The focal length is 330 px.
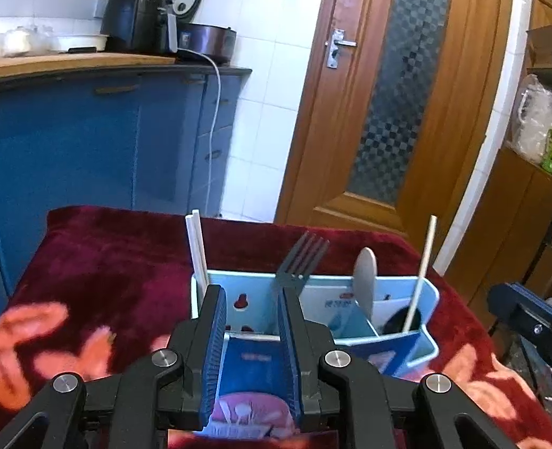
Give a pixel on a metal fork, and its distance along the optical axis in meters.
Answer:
[302, 261], 0.233 meters

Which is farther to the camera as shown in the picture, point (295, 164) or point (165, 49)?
point (295, 164)

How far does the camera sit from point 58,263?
1.038ft

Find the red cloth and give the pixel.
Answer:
(92, 272)

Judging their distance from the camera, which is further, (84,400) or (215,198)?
(215,198)

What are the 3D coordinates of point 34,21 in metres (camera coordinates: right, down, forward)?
(-0.784, -0.663, 0.705)

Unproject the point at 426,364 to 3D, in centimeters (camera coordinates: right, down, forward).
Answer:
(12.2, 11.3, 22.8)

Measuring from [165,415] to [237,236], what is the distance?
15.92 inches

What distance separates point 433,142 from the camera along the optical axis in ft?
4.398

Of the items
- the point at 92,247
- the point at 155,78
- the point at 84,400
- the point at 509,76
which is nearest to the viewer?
the point at 84,400

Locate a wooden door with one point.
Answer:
[395,86]

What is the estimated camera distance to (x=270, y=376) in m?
0.175

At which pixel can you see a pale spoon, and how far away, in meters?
[366,277], 0.217 meters

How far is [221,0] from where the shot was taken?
4.202 ft

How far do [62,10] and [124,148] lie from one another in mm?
659

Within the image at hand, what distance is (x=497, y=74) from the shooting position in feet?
3.677

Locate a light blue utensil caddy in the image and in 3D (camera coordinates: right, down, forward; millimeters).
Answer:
(422, 299), at (126, 65, 258)

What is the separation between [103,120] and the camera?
2.136 feet

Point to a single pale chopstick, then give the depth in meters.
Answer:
[425, 267], 0.257 meters

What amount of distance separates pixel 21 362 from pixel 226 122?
135.1 centimetres

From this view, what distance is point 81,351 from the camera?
237 mm

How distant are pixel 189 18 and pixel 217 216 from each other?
1.027 meters

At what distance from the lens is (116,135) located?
721 millimetres
